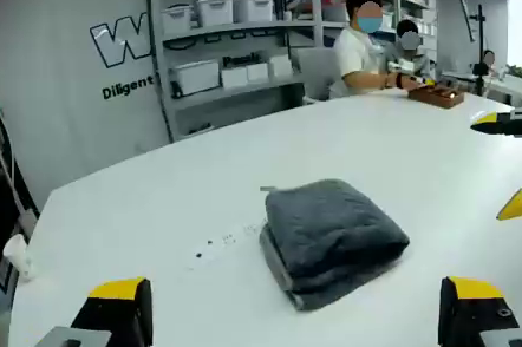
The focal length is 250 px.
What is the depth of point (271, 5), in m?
1.84
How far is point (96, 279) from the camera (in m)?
0.31
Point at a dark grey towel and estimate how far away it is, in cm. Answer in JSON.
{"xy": [330, 234], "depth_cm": 31.3}
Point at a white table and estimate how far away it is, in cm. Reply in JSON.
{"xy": [182, 196], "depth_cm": 53.9}
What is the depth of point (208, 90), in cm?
209.4
